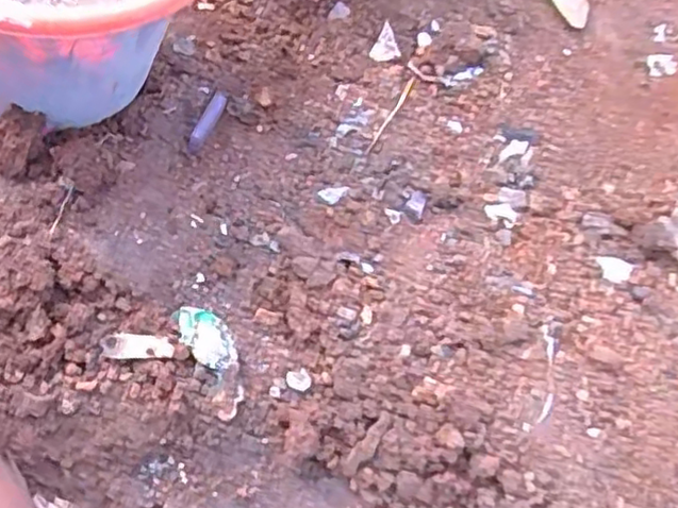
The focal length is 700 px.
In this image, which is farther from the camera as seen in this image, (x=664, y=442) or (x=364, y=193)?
(x=364, y=193)

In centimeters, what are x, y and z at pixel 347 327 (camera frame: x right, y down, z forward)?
(0.2, 5.2, 53.1)

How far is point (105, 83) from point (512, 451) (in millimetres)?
392

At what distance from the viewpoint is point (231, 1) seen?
0.716m

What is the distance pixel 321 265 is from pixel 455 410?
135 mm

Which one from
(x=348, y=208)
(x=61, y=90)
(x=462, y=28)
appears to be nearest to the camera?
(x=61, y=90)

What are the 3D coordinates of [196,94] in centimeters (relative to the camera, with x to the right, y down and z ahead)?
(-13.4, -15.0, 63.3)

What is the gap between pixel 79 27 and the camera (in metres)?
0.409

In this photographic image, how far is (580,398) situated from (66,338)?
359mm

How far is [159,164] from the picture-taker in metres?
0.578

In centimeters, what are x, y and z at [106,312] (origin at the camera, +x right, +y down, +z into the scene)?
(-16.6, 4.3, 48.3)

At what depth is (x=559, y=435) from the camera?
532mm

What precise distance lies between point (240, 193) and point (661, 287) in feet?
1.119

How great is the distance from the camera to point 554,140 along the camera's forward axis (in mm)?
715

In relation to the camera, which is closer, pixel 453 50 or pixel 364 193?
pixel 364 193

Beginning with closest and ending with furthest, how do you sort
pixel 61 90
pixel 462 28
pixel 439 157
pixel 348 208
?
pixel 61 90 → pixel 348 208 → pixel 439 157 → pixel 462 28

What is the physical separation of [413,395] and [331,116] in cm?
27.1

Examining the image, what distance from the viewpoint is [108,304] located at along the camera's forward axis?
484 mm

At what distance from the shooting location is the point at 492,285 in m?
0.600

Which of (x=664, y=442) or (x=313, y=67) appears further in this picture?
(x=313, y=67)

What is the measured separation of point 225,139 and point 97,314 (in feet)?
0.711

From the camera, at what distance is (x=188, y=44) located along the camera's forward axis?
0.663 meters

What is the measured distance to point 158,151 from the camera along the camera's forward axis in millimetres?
584
